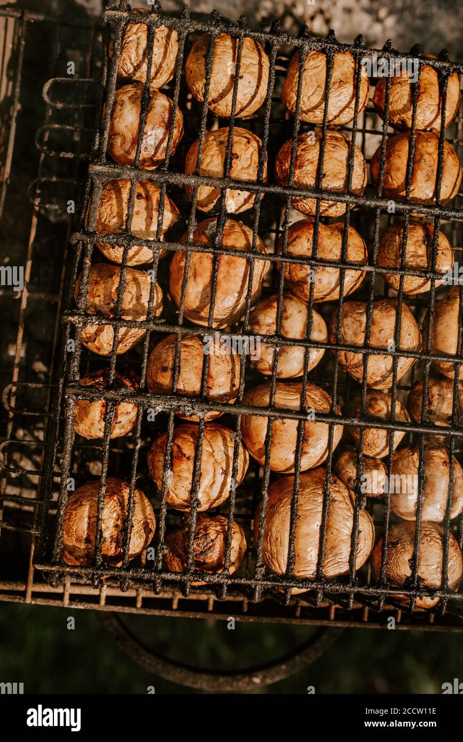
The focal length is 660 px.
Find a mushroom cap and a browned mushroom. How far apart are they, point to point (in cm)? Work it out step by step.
Mushroom cap: at (312, 527), depth ≈ 31.9 cm
Browned mushroom: at (225, 274), depth ≈ 32.0 cm
Difference in the image plane ≈ 12.9 cm
Depth difference = 32.0 − 31.9 = 0.1 cm
Straight-line distance = √(difference in the image plane² + depth difference²) = √(12.9² + 0.1²) = 12.9 cm
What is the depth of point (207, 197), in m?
0.335
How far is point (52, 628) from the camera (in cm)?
43.0
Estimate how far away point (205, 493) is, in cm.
32.0
